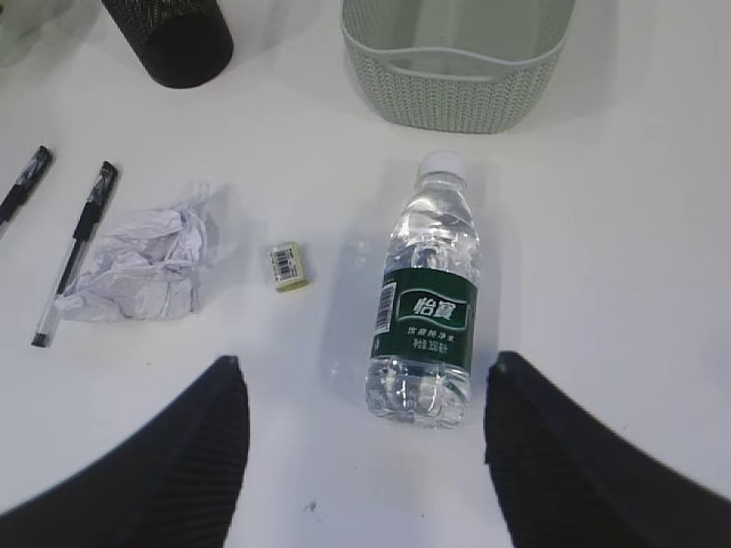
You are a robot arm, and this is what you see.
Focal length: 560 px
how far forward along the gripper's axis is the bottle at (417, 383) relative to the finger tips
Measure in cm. 14.9 centimetres
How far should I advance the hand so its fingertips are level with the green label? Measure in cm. 17.0 centimetres
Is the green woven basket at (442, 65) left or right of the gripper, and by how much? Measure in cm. Right by 5.6 centimetres
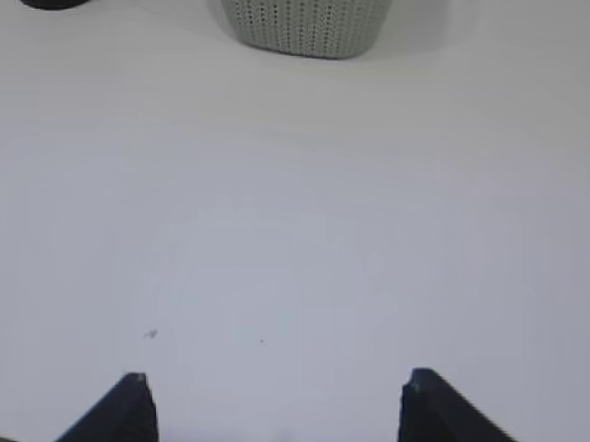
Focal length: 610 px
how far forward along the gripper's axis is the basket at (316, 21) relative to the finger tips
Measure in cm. 41.5 centimetres
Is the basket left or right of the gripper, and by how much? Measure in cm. Right by 4.0 centimetres
